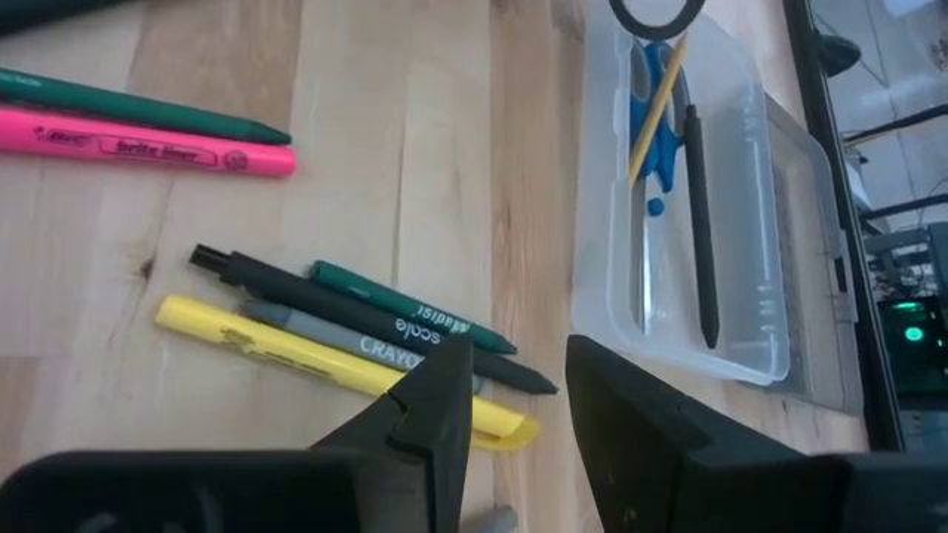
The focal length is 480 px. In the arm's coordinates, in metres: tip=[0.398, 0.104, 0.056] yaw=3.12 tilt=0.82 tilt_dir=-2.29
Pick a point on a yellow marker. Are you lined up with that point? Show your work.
Yellow marker: at (334, 367)
Spot straight below the gripper: (394, 362)
Gap right in the image ≈ -0.021 m
Gap up in the image ≈ -0.002 m
Image right, in the arm's axes = (cos(yaw), sin(yaw)) = (cos(3.12), sin(3.12)) = (-1.000, 0.022)
Image up, in the arm's axes = (-sin(yaw), cos(yaw)) = (-0.022, -1.000)
Move = gap right * image right + gap up * image up = -0.021 * (-1.000, 0.022) + (-0.002) * (-0.022, -1.000) = (0.021, 0.002) m
Goal = tip + move = (0.398, 0.104) + (0.021, 0.002) = (0.419, 0.106) m
Length of the move = sqrt(0.021^2 + 0.002^2) = 0.021 m
Lined up (within 0.02 m)? 0.021 >= 0.02, so no
